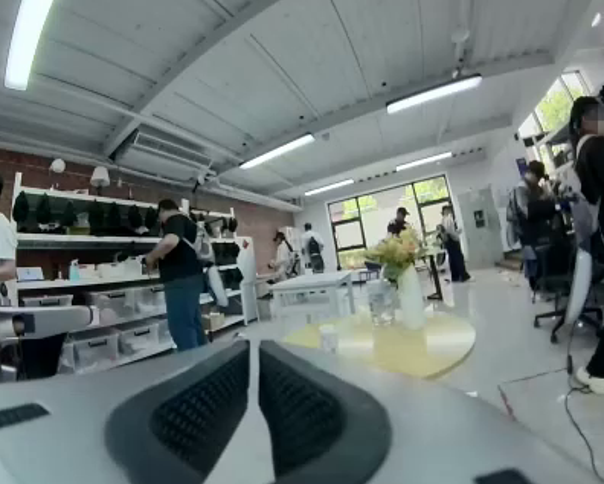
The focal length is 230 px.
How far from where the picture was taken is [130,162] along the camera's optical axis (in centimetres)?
250.5

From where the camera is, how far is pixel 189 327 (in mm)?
1736

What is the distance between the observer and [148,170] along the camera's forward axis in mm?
2864

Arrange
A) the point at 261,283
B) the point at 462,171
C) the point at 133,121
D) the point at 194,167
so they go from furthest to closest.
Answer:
the point at 462,171 > the point at 261,283 > the point at 194,167 > the point at 133,121

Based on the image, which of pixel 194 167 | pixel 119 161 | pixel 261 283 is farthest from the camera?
pixel 261 283

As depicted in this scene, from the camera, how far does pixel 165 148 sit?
2.555 metres

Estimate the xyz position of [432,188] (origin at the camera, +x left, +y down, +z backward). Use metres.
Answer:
(-3.323, -1.296, -5.473)

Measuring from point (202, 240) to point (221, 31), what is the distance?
6.064ft

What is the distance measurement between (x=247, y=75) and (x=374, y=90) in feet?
5.511

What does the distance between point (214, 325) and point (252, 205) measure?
327.7 centimetres

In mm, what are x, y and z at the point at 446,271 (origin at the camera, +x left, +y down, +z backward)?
(-3153, 645, -4739)

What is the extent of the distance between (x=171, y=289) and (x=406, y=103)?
3.234 metres

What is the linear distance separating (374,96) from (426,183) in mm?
3489

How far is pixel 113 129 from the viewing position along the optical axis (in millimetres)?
2121

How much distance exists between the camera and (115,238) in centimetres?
190.6

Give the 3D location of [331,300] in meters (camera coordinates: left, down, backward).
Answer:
(-0.241, 0.460, -1.820)

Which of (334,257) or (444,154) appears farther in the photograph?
(334,257)

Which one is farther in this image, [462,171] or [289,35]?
[462,171]

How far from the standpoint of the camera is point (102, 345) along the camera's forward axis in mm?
1586

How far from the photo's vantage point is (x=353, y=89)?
8.472 ft

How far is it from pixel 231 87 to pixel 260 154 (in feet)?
3.703

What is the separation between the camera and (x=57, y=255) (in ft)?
5.352
